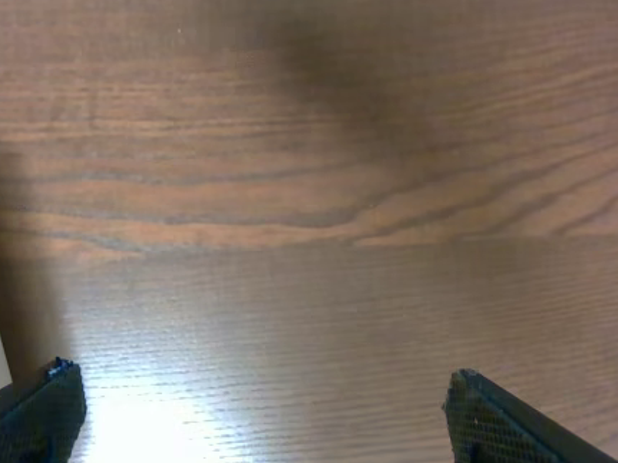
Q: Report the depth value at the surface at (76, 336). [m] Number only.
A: 0.284
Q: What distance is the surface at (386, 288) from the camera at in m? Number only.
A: 0.322
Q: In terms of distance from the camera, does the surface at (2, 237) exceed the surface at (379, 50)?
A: No.
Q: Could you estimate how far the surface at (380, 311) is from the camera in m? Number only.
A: 0.321
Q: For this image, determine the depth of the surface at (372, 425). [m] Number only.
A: 0.318
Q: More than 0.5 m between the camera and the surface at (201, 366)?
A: No.
